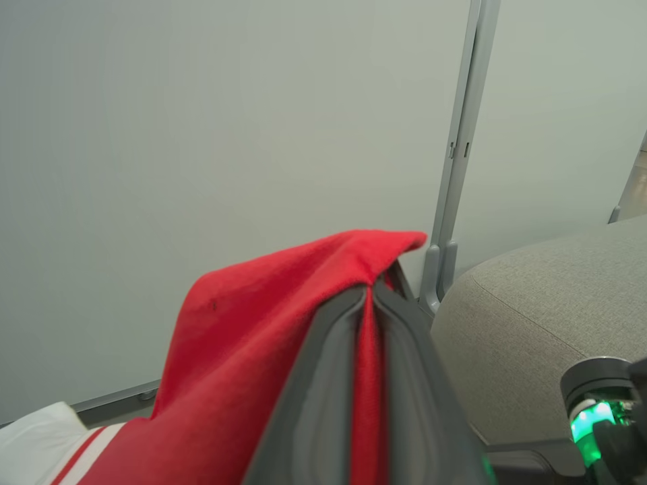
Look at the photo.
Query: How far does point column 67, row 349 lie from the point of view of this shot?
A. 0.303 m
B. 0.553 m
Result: B. 0.553 m
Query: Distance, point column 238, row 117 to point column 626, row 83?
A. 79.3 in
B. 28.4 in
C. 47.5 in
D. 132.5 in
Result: C. 47.5 in
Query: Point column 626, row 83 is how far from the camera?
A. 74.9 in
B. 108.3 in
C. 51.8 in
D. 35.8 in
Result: D. 35.8 in
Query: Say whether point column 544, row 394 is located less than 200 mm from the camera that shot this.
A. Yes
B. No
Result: B. No
